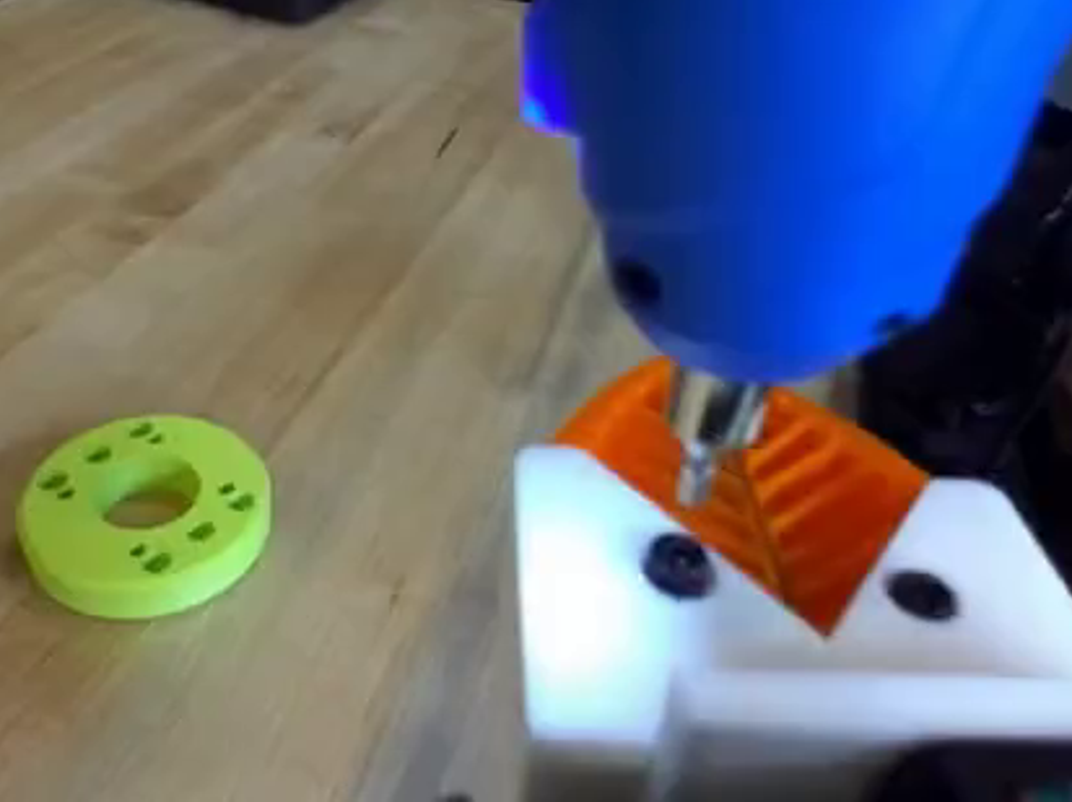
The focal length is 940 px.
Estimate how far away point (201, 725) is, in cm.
29.8
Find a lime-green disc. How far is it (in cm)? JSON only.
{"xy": [128, 572], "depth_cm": 31.8}
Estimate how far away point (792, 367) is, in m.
0.097
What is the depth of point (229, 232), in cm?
53.7
